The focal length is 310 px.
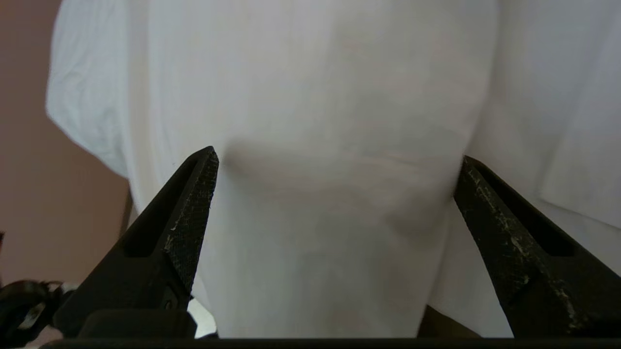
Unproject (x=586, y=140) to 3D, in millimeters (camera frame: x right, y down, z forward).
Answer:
(105, -14, 118)

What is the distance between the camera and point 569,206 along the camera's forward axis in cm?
12.3

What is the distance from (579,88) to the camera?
0.120 m

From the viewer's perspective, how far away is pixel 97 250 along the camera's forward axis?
1.673 meters

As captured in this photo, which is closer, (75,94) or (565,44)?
(565,44)

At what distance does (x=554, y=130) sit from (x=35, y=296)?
72.8 cm

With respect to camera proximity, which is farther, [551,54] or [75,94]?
[75,94]

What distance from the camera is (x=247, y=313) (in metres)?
0.149

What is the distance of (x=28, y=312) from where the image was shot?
1.684 ft

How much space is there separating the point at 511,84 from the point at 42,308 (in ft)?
2.368

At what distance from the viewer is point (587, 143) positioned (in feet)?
0.389

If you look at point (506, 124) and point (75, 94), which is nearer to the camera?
point (506, 124)

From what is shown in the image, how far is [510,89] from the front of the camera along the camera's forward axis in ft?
0.436

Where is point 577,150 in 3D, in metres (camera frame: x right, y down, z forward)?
(0.103, -0.011, 0.121)

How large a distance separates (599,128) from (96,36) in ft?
2.639

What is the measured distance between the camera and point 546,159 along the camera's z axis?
12.7 cm

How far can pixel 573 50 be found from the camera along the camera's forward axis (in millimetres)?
120

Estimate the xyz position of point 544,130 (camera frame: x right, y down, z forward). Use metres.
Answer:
(0.095, -0.019, 0.127)

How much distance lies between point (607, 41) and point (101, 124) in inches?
22.65

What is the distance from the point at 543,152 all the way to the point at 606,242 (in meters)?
0.039

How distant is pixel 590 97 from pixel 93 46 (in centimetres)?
81.7
